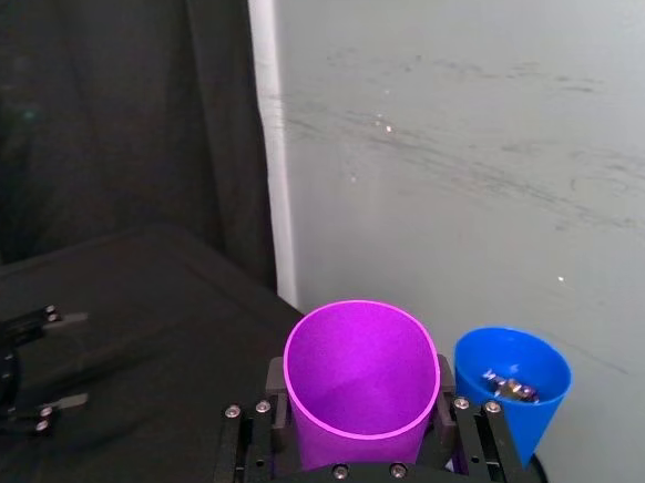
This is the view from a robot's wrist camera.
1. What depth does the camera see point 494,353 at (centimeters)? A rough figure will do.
28 cm
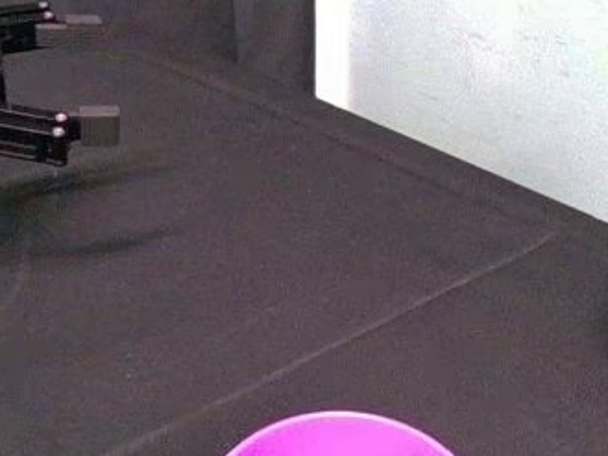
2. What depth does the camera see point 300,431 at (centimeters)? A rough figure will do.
16 cm
